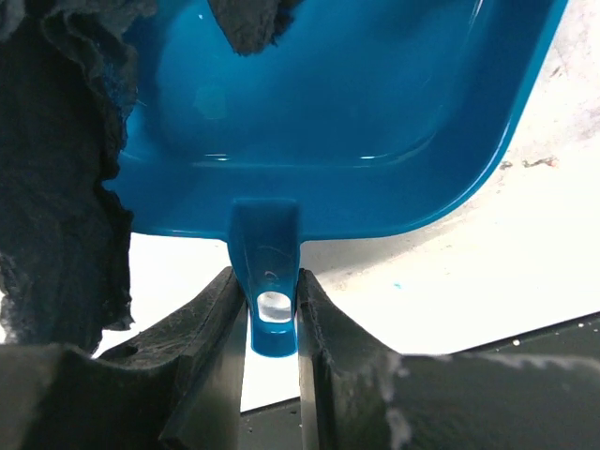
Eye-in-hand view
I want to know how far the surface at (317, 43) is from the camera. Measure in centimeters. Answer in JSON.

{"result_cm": 10.4}

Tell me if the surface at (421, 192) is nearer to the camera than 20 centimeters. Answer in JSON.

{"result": true}

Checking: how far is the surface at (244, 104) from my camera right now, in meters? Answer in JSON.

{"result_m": 0.115}

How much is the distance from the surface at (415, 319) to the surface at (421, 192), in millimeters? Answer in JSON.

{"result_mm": 76}

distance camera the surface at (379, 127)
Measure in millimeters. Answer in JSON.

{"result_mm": 118}

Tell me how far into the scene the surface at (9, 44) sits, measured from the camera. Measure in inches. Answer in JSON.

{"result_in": 2.9}

